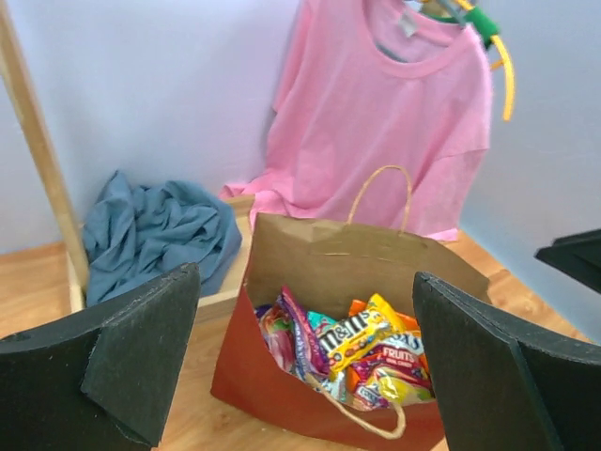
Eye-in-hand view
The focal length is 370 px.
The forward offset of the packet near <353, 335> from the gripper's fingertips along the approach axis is 117 millimeters.
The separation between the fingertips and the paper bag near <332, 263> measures 346 millimeters.
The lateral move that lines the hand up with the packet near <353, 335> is 59 millimeters to the right.
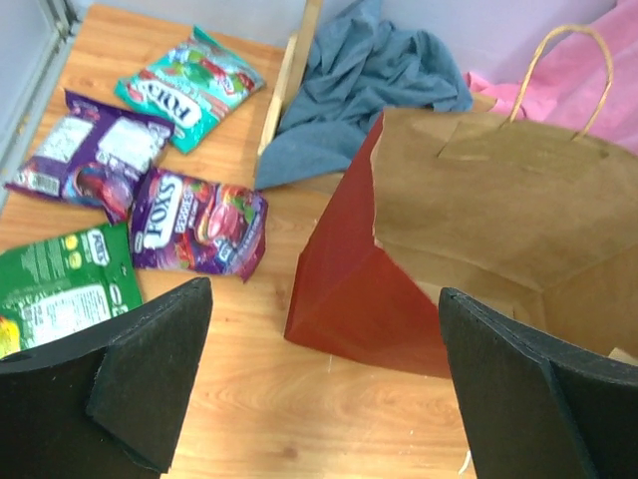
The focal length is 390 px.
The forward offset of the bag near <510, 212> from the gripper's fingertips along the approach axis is 218 millimeters.
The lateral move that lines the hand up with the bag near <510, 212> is 197 millimeters to the right.
